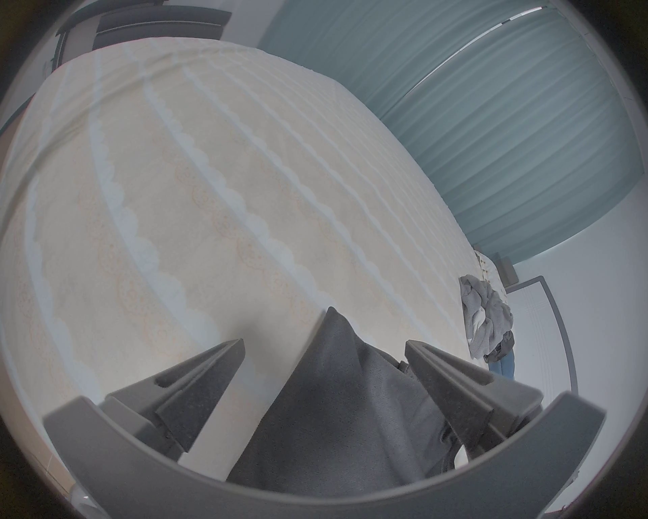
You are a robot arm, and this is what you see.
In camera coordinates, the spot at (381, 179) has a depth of 339 millimetres.
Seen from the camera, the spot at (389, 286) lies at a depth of 205 millimetres.
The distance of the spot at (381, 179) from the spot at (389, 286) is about 244 millimetres.
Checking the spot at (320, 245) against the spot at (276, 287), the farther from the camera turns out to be the spot at (320, 245).
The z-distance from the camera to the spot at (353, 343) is 132 millimetres.
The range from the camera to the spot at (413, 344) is 83 millimetres.
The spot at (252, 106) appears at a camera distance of 195 millimetres.
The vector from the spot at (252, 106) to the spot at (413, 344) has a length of 330 millimetres.
